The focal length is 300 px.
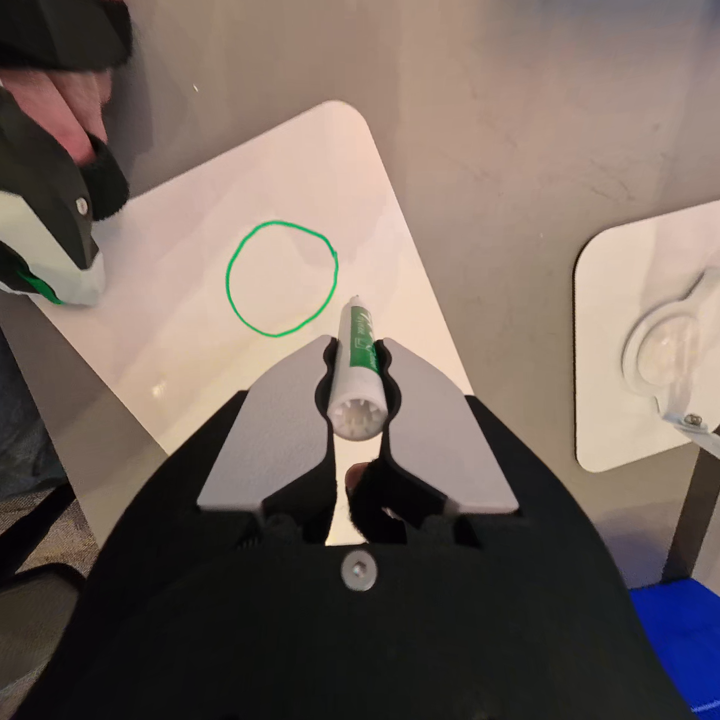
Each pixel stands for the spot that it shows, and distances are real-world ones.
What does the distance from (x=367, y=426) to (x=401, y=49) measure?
223 mm

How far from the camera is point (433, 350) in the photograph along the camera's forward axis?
23.6 centimetres

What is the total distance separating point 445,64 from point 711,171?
0.750ft

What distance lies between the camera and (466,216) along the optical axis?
213 mm

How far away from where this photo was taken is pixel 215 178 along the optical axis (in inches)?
7.10

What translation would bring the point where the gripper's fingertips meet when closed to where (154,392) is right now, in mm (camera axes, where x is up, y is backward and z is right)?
(-31, -64, -141)

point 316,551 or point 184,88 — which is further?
point 184,88

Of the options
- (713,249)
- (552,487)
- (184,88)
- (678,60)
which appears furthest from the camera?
(713,249)

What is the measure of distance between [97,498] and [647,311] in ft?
1.514

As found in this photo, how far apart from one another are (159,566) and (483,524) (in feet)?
0.199

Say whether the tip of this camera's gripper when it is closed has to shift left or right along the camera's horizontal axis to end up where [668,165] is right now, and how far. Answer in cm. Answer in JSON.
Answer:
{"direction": "right", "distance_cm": 23.3}

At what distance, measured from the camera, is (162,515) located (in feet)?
0.199

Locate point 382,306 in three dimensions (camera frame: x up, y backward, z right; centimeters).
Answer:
(3.9, -21.9, 1.6)

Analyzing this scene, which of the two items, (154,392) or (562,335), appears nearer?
(154,392)

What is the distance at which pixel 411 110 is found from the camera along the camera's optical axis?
0.619 ft

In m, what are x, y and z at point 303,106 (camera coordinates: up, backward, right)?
(0.150, -0.179, -0.033)

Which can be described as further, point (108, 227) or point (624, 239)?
point (624, 239)

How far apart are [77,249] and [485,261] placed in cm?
23.5

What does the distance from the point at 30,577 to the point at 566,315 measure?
466mm

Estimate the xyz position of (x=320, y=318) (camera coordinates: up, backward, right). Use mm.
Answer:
(30, -213, -28)

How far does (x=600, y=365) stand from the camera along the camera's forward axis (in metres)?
0.264

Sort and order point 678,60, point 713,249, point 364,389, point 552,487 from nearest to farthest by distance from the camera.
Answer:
point 552,487 → point 364,389 → point 678,60 → point 713,249

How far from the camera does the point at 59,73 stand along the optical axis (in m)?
0.108

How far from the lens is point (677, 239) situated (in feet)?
0.793

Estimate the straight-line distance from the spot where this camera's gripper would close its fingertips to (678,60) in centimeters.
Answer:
30.2

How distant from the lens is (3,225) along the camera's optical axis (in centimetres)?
11.7

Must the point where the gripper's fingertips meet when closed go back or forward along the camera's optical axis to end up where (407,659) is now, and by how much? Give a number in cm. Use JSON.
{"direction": "back", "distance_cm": 10.3}
